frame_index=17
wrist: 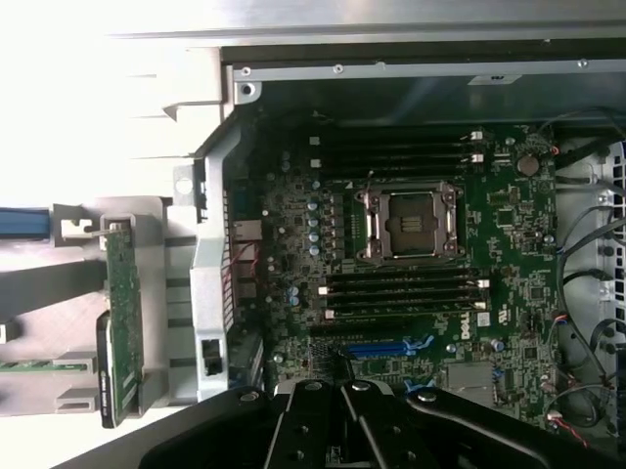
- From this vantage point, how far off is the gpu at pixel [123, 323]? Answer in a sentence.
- Along the camera's viewing axis, the gpu at pixel [123, 323] is 312 mm out.
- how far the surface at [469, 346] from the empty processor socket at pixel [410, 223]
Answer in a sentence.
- The estimated distance from the empty processor socket at pixel [410, 223] to the surface at [469, 346] is 132 mm.
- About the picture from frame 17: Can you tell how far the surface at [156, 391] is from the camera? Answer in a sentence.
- From where the picture was taken, the surface at [156, 391] is about 364 mm away.
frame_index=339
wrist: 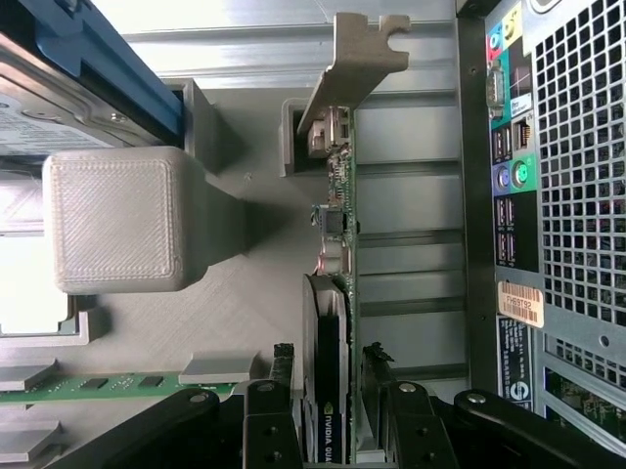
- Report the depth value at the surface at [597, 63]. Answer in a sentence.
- Along the camera's viewing axis, the surface at [597, 63] is 132 mm out.
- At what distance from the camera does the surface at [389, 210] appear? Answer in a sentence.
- From the lens, the surface at [389, 210] is about 222 mm away.
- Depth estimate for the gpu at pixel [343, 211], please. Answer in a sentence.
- Seen from the camera, the gpu at pixel [343, 211] lies at a depth of 146 mm.
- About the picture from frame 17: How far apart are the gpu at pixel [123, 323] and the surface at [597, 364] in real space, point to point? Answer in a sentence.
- Going straight from the gpu at pixel [123, 323] to the surface at [597, 364] covers 426 mm.
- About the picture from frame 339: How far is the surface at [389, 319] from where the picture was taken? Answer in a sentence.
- As far as I can tell, the surface at [389, 319] is 223 mm from the camera.
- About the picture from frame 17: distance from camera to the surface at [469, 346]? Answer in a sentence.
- Measured from the camera, the surface at [469, 346] is 368 mm away.
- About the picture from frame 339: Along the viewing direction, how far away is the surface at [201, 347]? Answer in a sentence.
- The surface at [201, 347] appears at a camera distance of 214 mm.
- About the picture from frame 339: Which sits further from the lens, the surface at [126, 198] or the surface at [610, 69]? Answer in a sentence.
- Ranking the surface at [610, 69] and the surface at [126, 198] by depth, the farther comes out as the surface at [610, 69].
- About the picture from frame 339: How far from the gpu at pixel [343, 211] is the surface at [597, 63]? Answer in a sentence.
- Taking depth into account, the surface at [597, 63] and the gpu at pixel [343, 211] are 101 mm apart.
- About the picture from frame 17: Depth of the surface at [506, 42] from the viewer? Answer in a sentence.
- The camera is separated from the surface at [506, 42] by 211 mm.
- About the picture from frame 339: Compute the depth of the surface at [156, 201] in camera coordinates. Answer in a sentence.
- The range from the camera to the surface at [156, 201] is 73 mm.
